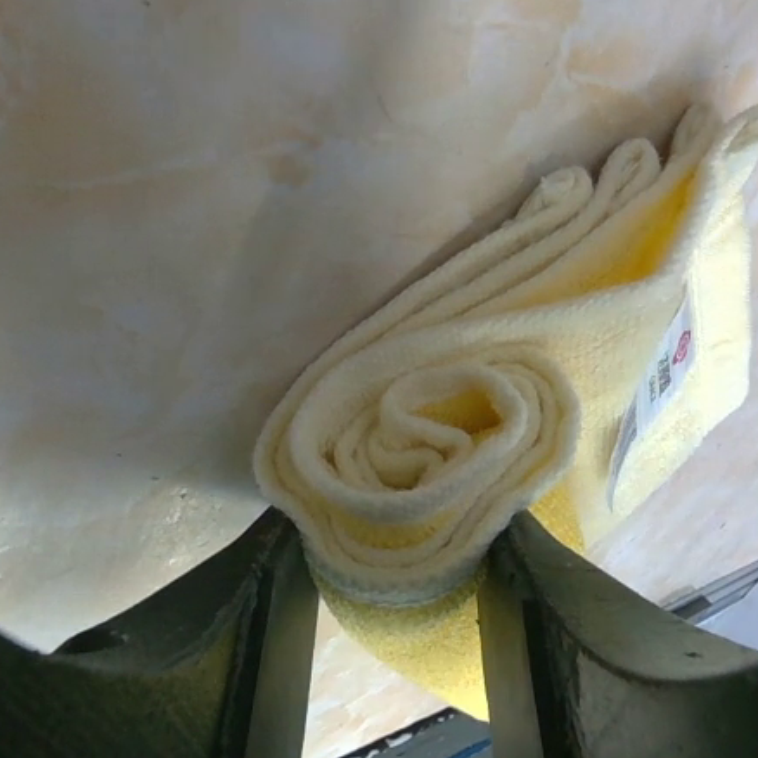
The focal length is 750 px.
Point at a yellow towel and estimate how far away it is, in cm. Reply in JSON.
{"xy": [445, 426], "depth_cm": 12.0}
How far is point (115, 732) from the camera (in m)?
0.047
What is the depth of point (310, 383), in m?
0.125
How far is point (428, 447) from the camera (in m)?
0.120
